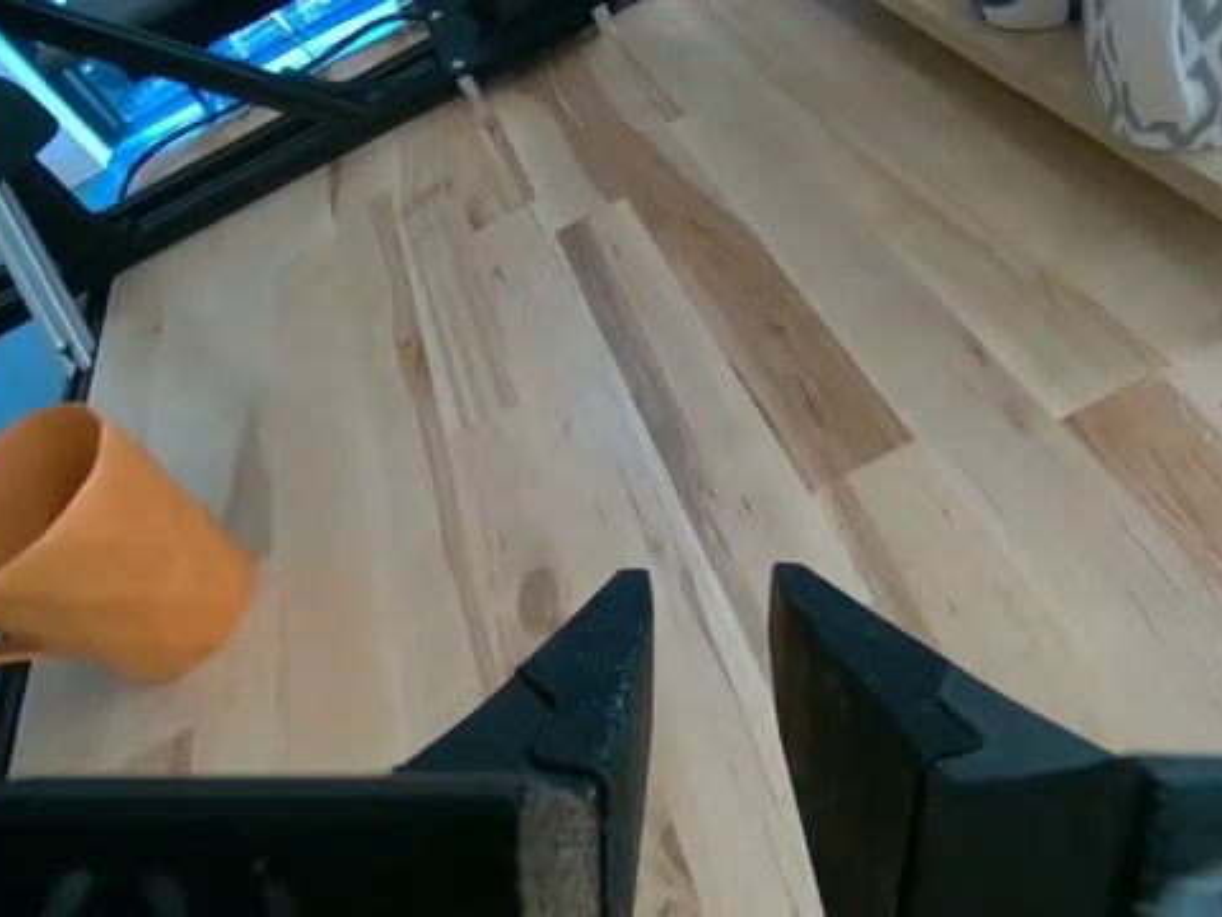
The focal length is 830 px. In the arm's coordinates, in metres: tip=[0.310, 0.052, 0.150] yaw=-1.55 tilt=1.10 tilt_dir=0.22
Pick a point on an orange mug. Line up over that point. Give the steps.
Orange mug: at (57, 551)
Spot straight below the gripper: (879, 884)
Gap right in the picture ≈ -0.249 m
Gap up in the picture ≈ 0.102 m
Picture right, in the arm's axes = (cos(yaw), sin(yaw)) = (cos(-1.55), sin(-1.55)) = (0.021, -1.000)
Picture up, in the arm's axes = (-sin(yaw), cos(yaw)) = (1.000, 0.021)
Move = gap right × picture right + gap up × picture up = -0.249 × (0.021, -1.000) + 0.102 × (1.000, 0.021) = (0.097, 0.251) m
Target = tip + move = (0.310, 0.052) + (0.097, 0.251) = (0.407, 0.303) m
Distance to move = √(0.097² + 0.251²) = 0.269 m
Lined up already (within 0.02 m)? 0.269 ≥ 0.02, so no
